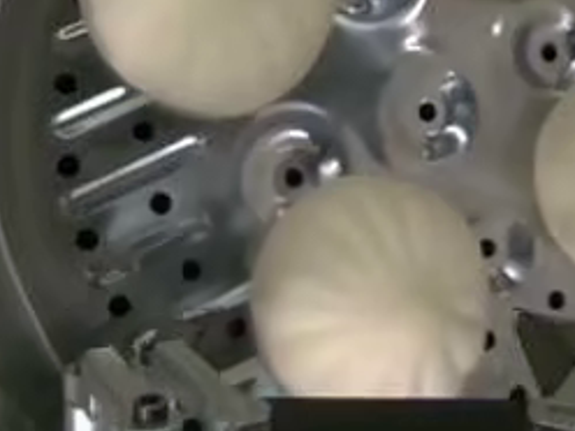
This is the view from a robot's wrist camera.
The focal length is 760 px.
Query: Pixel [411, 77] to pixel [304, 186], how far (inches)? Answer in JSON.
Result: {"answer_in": 2.0}
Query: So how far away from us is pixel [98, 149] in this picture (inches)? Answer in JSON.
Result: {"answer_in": 9.4}
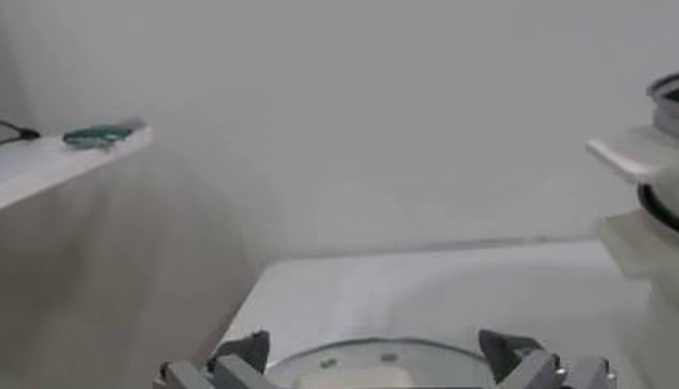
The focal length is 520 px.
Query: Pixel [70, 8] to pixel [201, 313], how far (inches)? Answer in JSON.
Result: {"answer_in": 17.4}
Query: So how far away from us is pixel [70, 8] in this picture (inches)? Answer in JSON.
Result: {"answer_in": 26.3}
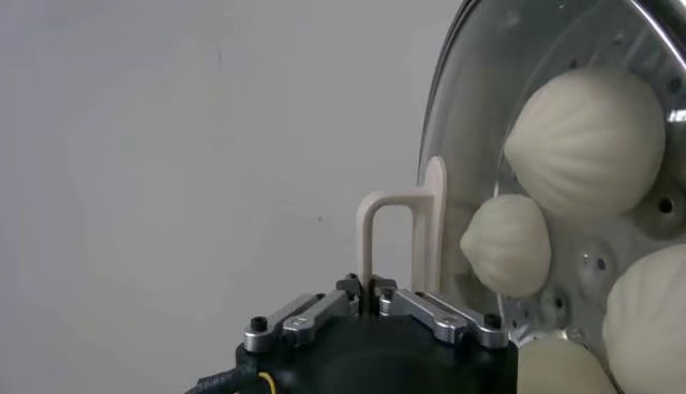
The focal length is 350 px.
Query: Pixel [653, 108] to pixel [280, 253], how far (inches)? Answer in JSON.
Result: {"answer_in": 17.0}
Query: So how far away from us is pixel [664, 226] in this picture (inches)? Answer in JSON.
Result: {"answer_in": 6.3}
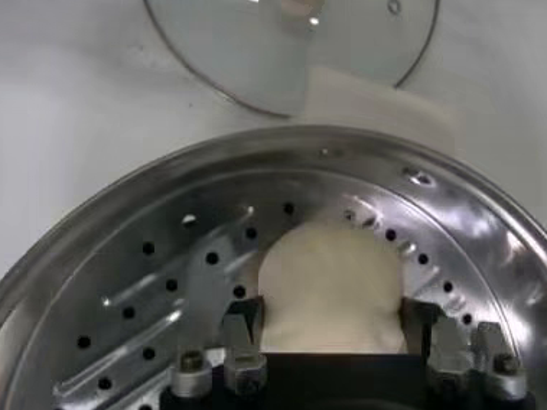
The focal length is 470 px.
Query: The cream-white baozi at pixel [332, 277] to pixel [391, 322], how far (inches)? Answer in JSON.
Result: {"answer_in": 1.4}
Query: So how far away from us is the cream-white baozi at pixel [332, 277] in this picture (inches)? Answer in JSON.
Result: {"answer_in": 8.9}
